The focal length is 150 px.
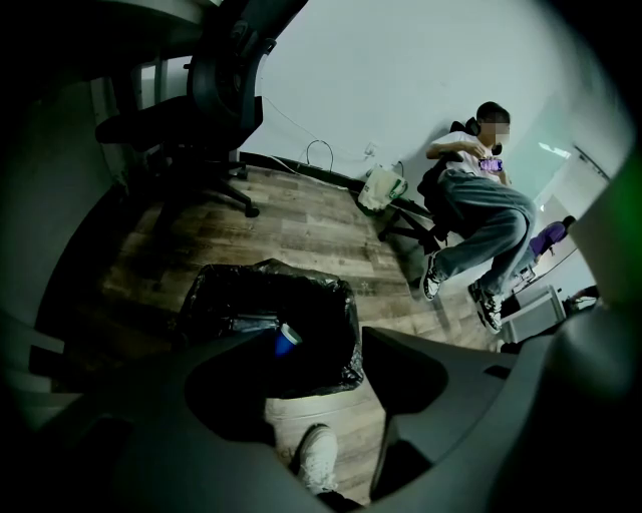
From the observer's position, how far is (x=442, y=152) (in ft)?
2.025

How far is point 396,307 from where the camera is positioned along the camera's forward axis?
2.218 ft

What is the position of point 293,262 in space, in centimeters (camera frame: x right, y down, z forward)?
(-10.8, 2.6, 62.4)

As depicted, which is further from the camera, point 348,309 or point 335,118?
point 335,118

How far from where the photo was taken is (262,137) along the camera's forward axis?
794 mm

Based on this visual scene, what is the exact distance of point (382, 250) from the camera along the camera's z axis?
2.895 ft

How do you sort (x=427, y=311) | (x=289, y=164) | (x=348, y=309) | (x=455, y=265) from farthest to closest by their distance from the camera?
(x=289, y=164) → (x=427, y=311) → (x=455, y=265) → (x=348, y=309)

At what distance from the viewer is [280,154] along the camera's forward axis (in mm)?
915

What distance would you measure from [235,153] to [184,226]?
52.5 cm

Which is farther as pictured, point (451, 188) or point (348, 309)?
point (451, 188)

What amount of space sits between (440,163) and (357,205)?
0.620 meters

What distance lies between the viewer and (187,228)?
530 mm

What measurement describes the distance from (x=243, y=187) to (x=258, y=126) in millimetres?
371

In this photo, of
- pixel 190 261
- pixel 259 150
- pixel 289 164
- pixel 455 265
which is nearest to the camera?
pixel 190 261

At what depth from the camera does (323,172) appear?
3.481ft

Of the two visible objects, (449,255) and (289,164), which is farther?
(289,164)

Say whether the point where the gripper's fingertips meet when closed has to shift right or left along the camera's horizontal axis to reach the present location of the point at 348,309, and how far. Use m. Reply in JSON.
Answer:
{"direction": "right", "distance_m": 0.045}

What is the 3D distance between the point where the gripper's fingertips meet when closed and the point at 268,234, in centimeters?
61.4

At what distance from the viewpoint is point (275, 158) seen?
93.0 centimetres

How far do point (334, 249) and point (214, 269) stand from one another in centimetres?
58.2

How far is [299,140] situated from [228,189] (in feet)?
1.978

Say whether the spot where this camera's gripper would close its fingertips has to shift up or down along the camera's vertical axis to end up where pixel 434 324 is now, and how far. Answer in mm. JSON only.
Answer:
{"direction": "down", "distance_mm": 337}

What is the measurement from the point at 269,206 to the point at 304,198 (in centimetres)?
24.5

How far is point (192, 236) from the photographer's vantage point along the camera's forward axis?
1.706ft

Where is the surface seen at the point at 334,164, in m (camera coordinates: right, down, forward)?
(0.114, -0.679, 1.024)

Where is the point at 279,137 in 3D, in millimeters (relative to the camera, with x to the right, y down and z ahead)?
(-257, -764, 815)

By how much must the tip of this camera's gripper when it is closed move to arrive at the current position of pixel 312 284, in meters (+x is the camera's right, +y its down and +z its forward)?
(-0.020, -0.002, 0.164)
